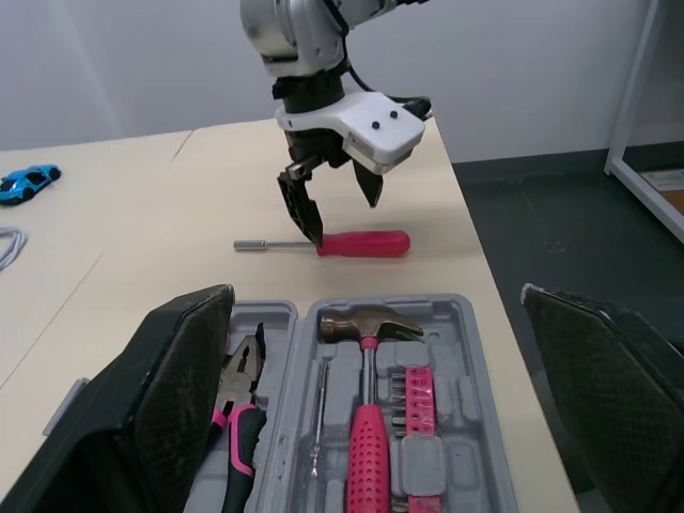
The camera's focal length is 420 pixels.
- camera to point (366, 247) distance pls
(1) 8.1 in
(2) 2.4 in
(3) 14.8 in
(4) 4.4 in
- (3) 14.8 in
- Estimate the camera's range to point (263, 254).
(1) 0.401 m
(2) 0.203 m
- (1) 0.401 m
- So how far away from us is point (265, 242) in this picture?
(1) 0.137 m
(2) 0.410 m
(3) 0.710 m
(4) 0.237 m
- (2) 0.410 m
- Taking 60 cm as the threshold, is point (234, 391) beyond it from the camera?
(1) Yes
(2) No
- (2) No
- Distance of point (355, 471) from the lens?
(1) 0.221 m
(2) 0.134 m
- (1) 0.221 m
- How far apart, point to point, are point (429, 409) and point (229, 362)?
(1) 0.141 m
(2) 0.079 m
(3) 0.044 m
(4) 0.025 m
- (1) 0.141 m
